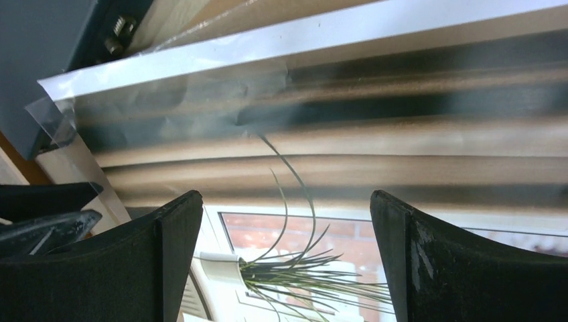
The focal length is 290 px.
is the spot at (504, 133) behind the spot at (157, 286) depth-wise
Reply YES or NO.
YES
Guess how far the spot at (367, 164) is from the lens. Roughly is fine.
18 centimetres
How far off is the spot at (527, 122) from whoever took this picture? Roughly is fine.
14 centimetres
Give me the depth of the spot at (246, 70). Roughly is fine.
18 centimetres
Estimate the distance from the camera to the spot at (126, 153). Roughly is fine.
24 centimetres
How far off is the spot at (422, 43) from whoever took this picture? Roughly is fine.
15 centimetres
